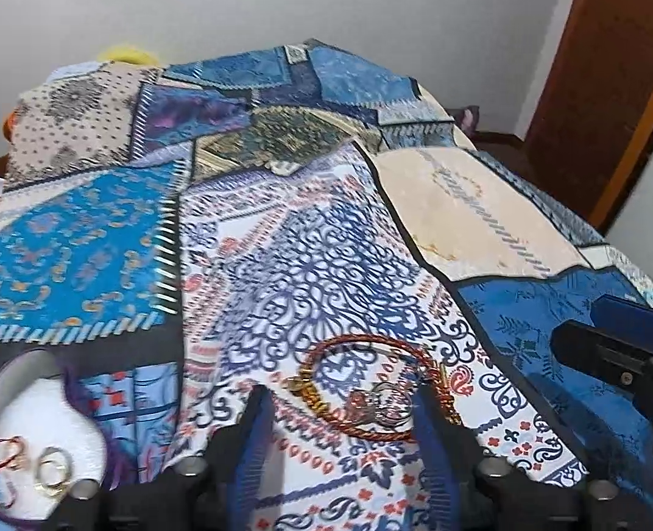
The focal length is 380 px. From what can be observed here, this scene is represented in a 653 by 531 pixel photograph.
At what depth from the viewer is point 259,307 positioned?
185mm

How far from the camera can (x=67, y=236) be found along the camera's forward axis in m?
0.260

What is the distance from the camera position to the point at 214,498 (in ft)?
0.221

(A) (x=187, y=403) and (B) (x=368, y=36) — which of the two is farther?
(B) (x=368, y=36)

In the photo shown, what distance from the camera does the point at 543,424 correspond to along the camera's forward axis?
0.132 metres

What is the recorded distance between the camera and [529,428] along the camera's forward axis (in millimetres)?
133

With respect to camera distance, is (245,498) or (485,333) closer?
(245,498)

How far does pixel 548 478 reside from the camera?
11.0 centimetres

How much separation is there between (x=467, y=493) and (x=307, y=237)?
0.174 metres

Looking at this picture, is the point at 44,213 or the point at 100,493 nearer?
the point at 100,493

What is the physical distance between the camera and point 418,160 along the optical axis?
37.9 centimetres

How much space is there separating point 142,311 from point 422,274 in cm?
18.1

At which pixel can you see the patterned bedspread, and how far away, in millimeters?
(281,249), 223 millimeters

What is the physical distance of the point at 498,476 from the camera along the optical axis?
6.8 centimetres

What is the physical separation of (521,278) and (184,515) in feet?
0.787

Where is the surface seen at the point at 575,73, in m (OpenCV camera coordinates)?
(1.285, -1.061, 1.469)

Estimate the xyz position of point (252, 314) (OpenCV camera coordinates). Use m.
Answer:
(-0.037, 0.024, 0.184)

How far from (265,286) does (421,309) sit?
0.084m
